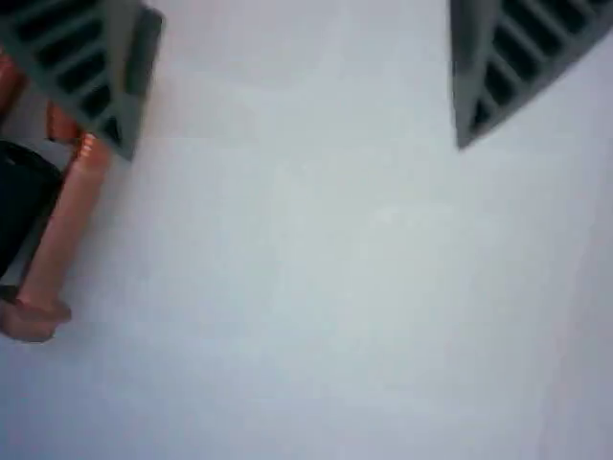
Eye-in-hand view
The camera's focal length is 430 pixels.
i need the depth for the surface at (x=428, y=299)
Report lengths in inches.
7.4 in
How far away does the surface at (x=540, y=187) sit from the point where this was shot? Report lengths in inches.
7.7 in
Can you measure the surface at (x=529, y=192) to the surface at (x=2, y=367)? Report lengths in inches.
9.3 in
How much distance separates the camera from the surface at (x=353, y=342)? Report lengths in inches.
7.2 in
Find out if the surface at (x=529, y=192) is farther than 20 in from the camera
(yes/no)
no
